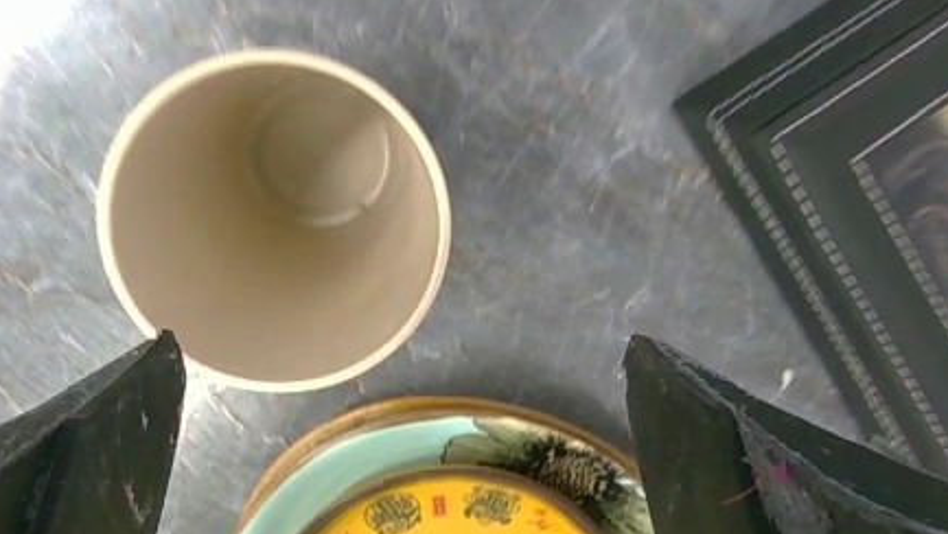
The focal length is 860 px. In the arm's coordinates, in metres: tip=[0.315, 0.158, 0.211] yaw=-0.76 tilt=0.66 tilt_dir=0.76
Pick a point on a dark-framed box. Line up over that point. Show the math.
Dark-framed box: pixel (911, 149)
Spot straight below the gripper: (390, 198)
Offset right in the image: about 0.162 m
Offset up in the image: about 0.023 m
Image right, in the arm's axes = (cos(yaw), sin(yaw)) = (cos(-0.76), sin(-0.76)) = (0.725, -0.689)
Image up, in the arm's axes = (-sin(yaw), cos(yaw)) = (0.689, 0.725)
Move = offset right * image right + offset up * image up = 0.162 * (0.725, -0.689) + 0.023 * (0.689, 0.725) = (0.133, -0.095) m
New position = tip + move = (0.315, 0.158) + (0.133, -0.095) = (0.448, 0.063) m
Length of the move = sqrt(0.133^2 + (-0.095)^2) = 0.163 m
Already lined up (within 0.02 m)? 0.163 >= 0.02, so no
